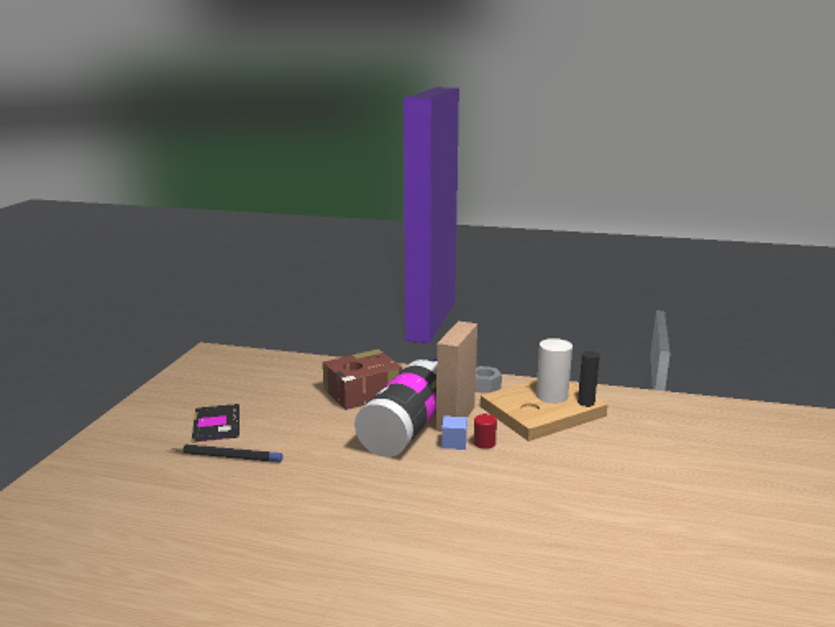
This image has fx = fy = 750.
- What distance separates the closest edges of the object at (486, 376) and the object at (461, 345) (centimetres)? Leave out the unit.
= 4
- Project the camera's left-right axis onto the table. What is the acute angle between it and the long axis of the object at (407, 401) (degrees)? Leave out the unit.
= 67
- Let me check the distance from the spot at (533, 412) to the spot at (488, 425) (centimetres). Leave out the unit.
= 8
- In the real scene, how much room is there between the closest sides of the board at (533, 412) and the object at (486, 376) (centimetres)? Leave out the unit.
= 2
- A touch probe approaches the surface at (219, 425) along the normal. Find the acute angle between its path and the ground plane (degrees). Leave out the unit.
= 90
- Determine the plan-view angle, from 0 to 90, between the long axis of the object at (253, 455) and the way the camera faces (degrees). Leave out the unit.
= 80
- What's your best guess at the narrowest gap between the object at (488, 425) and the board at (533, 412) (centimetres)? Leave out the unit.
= 3
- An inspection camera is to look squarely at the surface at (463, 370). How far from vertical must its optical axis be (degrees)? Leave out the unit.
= 90
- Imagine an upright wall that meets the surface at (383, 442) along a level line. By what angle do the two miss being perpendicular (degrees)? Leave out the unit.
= 90
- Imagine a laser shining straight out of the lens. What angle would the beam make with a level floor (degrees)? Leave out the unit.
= 21
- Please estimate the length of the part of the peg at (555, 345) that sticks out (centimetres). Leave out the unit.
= 7
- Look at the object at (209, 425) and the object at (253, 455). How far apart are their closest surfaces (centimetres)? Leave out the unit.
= 2
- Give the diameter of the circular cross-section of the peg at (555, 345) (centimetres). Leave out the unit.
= 4
